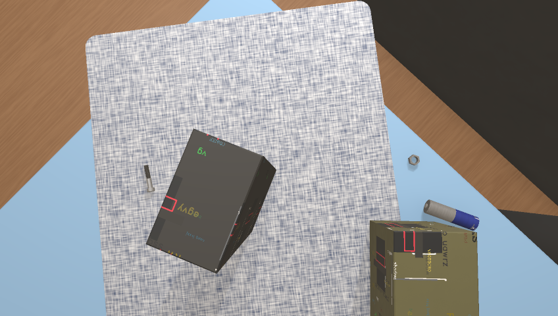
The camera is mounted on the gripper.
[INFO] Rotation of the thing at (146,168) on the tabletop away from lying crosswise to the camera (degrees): 77
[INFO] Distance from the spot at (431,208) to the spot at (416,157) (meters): 0.05
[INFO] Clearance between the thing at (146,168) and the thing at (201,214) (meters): 0.07
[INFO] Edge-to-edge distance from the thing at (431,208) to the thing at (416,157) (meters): 0.04
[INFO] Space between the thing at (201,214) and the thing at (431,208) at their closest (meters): 0.15
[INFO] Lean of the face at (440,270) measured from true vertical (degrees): 90
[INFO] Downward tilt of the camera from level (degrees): 85
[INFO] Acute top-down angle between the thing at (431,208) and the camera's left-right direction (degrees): 20
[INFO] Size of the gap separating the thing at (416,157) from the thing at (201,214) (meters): 0.14
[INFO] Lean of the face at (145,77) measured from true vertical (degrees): 90
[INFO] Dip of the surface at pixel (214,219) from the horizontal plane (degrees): 0
